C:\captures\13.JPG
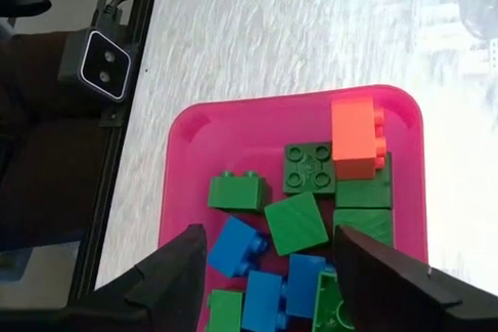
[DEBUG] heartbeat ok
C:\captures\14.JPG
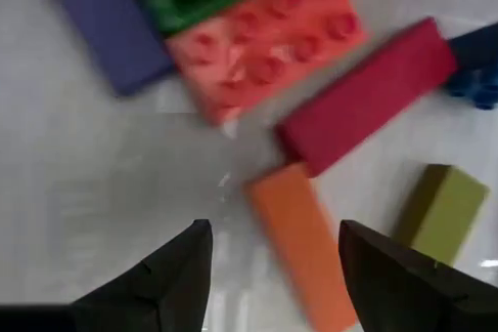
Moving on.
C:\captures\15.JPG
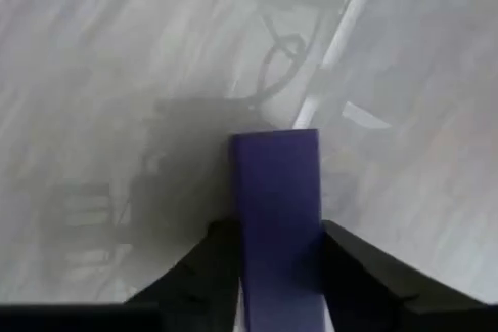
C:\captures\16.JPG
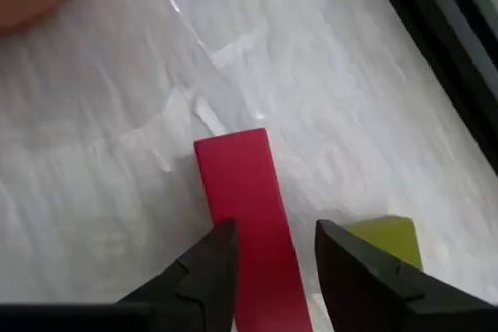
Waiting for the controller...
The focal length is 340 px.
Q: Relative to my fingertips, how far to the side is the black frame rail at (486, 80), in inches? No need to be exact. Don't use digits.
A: right by three inches
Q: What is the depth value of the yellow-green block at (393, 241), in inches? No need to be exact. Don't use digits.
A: four inches
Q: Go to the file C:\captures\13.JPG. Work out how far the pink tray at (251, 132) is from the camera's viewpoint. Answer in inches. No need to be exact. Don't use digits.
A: nine inches
